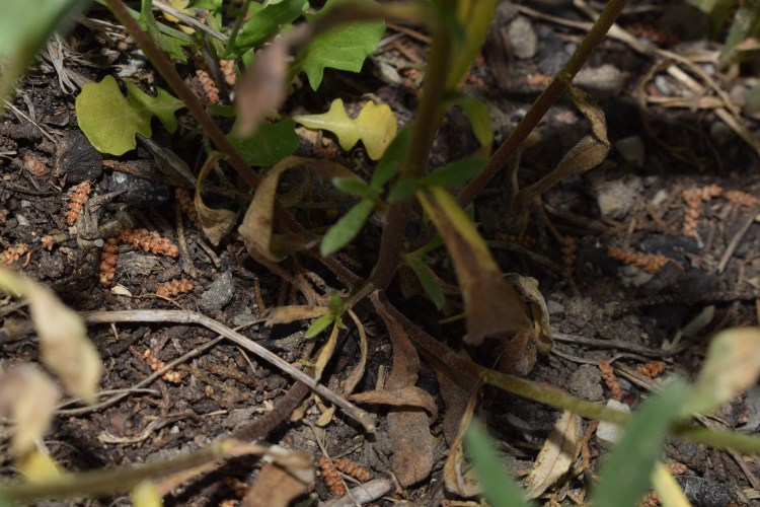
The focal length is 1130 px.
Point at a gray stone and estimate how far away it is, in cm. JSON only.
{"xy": [610, 428], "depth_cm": 30.2}
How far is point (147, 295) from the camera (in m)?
0.29
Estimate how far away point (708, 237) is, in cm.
34.5
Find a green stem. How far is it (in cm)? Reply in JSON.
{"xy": [414, 155], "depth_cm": 24.2}
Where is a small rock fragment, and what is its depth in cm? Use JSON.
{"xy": [138, 190], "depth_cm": 30.3}
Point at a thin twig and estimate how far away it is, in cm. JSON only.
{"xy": [235, 339], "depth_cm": 29.0}
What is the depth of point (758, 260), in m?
0.34
